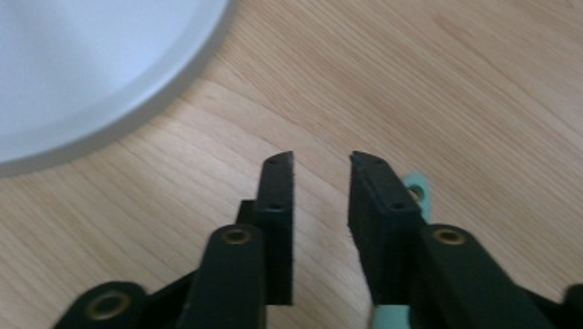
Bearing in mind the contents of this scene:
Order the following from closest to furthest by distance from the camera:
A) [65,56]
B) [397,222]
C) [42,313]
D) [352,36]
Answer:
[397,222] < [42,313] < [65,56] < [352,36]

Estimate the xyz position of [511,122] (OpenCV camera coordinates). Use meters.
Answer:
(0.100, -0.019, 0.156)

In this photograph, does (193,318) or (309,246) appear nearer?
(193,318)

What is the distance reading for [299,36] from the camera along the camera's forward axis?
16.6 cm

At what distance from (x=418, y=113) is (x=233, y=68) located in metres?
0.086

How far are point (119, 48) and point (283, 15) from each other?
7.7 cm

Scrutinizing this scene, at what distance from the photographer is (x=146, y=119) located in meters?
0.147

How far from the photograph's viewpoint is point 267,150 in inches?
5.77

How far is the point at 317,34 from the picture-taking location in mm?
167

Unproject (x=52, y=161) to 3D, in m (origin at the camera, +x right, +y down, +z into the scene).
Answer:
(-0.095, -0.001, 0.138)

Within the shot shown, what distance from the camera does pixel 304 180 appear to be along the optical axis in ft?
0.469

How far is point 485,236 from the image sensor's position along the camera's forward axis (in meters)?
0.139

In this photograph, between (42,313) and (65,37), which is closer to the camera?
(42,313)

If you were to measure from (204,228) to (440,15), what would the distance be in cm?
15.4

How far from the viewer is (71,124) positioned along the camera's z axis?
0.450 feet

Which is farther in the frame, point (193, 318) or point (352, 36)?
point (352, 36)

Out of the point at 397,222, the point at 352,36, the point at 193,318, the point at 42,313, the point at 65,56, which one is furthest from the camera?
the point at 352,36

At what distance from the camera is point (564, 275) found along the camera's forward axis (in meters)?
0.135

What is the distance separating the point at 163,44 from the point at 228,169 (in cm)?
6.2

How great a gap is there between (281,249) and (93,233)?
0.092 metres

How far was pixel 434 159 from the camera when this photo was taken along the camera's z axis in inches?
5.86

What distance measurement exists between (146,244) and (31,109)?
0.235ft

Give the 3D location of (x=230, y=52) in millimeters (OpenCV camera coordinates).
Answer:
(-28, -52, 161)
